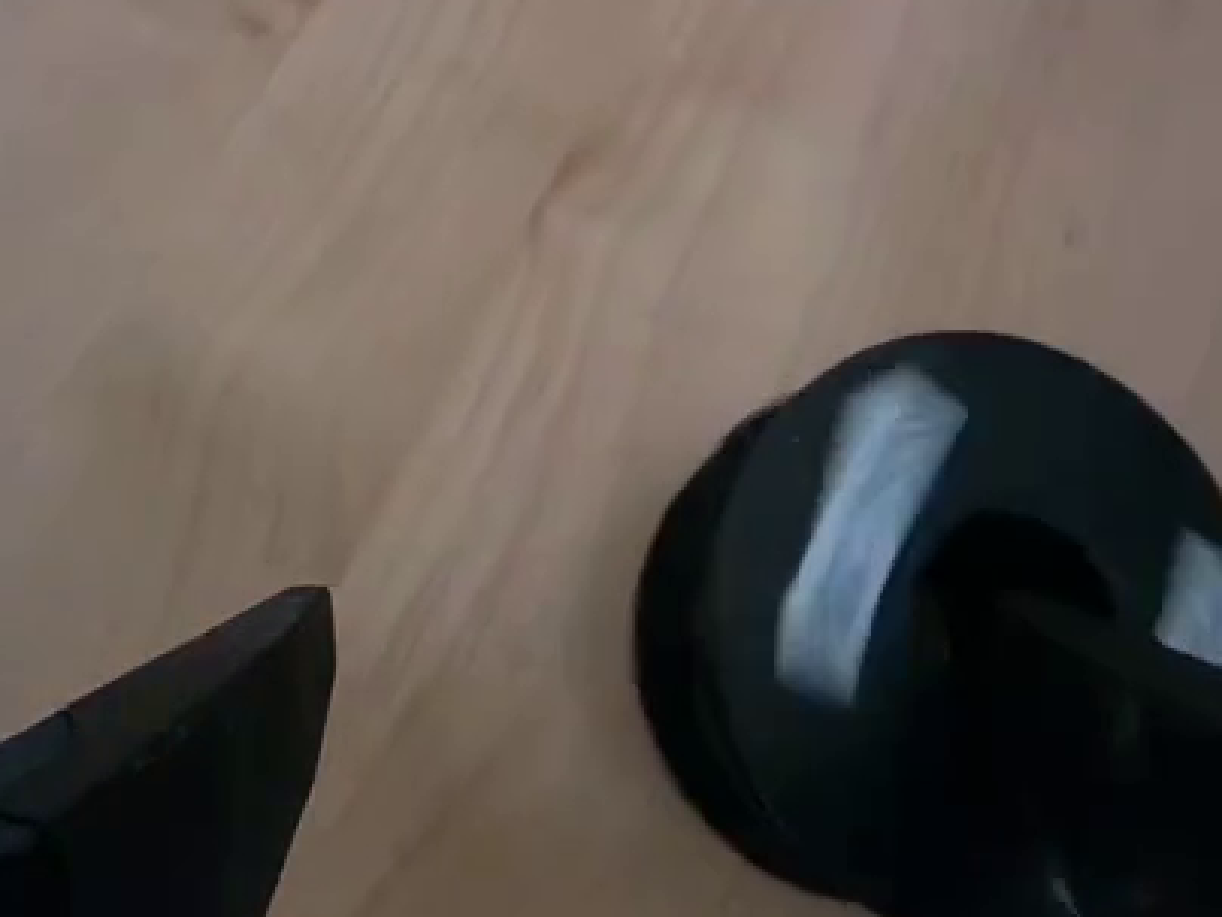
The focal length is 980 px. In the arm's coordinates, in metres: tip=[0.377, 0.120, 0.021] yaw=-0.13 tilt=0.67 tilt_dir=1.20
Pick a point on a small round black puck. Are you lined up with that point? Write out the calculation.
Small round black puck: pixel (918, 637)
Where the gripper would land if it went straight down: (654, 634)
Offset right in the picture ~ 0.024 m
Offset up in the picture ~ -0.001 m
Picture right, in the arm's axes = (cos(yaw), sin(yaw)) = (cos(-0.13), sin(-0.13)) = (0.992, -0.130)
Picture up, in the arm's axes = (-sin(yaw), cos(yaw)) = (0.130, 0.992)
Move = offset right * picture right + offset up * picture up = 0.024 * (0.992, -0.130) + (-0.001) * (0.130, 0.992) = (0.024, -0.004) m
New position = tip + move = (0.377, 0.120) + (0.024, -0.004) = (0.401, 0.116) m
Length of the move = sqrt(0.024**2 + (-0.004)**2) = 0.024 m
Lined up (within 0.02 m)? 0.024 >= 0.02, so no
